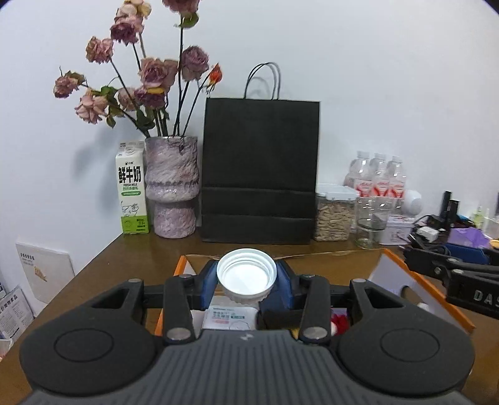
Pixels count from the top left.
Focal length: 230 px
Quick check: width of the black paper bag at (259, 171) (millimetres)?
approximately 257mm
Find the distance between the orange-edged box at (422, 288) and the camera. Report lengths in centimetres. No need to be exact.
approximately 24cm
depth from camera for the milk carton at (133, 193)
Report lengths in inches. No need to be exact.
approximately 21in
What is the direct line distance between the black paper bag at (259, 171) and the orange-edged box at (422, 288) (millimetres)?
approximately 396mm
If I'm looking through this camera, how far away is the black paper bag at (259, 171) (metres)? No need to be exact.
approximately 0.51m
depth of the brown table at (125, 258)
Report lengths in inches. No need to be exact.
approximately 17in
